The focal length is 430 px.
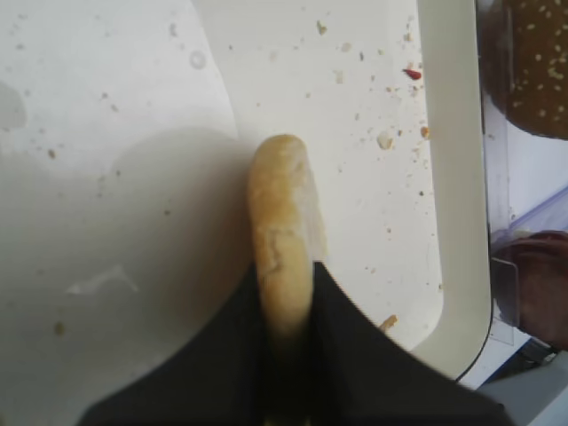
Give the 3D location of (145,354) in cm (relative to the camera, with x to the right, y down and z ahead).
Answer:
(-4.8, 5.6, 15.1)

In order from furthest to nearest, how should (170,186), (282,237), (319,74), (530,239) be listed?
1. (530,239)
2. (319,74)
3. (170,186)
4. (282,237)

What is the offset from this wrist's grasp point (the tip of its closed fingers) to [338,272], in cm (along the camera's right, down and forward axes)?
(2.3, 0.9, 7.9)

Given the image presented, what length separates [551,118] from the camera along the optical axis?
19.9 centimetres

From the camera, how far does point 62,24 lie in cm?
12.3

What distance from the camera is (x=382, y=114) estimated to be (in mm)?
201

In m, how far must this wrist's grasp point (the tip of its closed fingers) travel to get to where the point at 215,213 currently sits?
0.050

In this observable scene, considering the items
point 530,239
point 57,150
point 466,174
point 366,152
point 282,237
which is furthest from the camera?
point 530,239

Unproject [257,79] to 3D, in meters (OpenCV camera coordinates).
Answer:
(-0.010, -0.042, 0.161)

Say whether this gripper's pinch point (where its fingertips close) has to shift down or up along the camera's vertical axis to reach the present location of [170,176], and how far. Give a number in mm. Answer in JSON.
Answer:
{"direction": "up", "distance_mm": 33}

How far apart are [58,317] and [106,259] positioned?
0.070 feet

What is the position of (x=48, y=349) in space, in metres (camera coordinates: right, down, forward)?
(-0.072, 0.048, 0.133)

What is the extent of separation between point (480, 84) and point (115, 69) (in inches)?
6.24

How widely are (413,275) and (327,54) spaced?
0.125 metres

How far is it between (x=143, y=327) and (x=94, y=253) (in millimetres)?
32

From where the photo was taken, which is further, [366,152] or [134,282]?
[366,152]

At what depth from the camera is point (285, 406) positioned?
9.7 centimetres

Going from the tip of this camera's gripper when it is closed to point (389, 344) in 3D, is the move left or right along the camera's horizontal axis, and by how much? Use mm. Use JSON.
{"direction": "right", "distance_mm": 17}

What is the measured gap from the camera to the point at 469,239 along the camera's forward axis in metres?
0.231

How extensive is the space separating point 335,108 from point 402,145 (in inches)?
1.87

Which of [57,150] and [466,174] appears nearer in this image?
[57,150]

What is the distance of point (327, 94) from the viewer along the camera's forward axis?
0.595 feet

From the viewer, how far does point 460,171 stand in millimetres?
221

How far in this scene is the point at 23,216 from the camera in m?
0.124

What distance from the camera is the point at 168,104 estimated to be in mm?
143

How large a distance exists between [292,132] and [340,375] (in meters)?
0.120

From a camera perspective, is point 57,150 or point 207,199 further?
point 207,199
